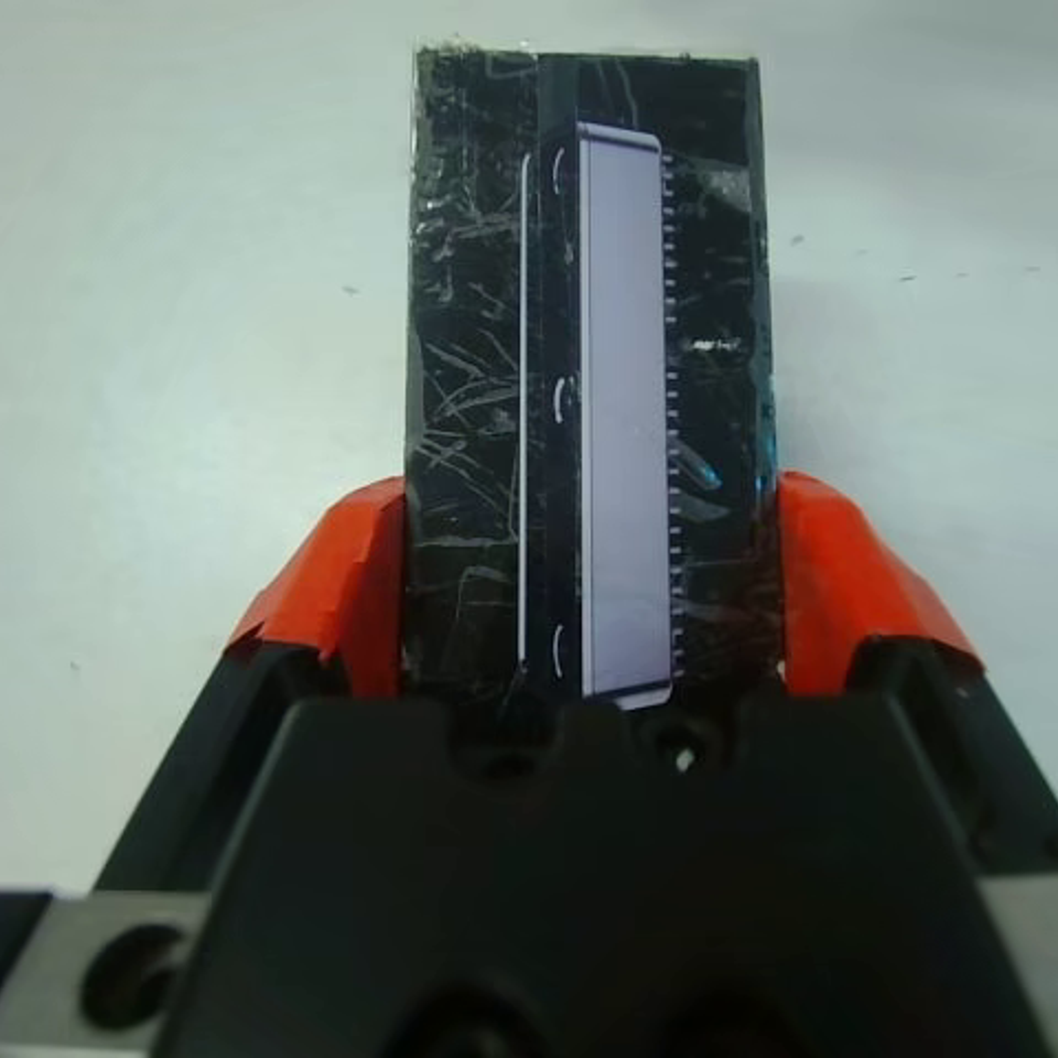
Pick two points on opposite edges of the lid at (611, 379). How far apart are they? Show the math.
Real size ≈ 6.0 cm
Opposite edges: (408, 379), (770, 379)
Size in pixels = 770 - 408 = 362 px
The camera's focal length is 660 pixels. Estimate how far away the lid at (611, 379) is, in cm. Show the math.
Depth = focal length × real size / size in pixels = 660 × 6.0 / 362 = 10.9 cm
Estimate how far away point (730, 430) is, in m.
0.109
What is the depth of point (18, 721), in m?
0.133
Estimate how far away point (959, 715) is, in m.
0.072
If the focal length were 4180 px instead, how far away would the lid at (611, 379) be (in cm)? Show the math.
Depth = focal length × real size / size in pixels = 4180 × 6.0 / 362 = 69.3 cm
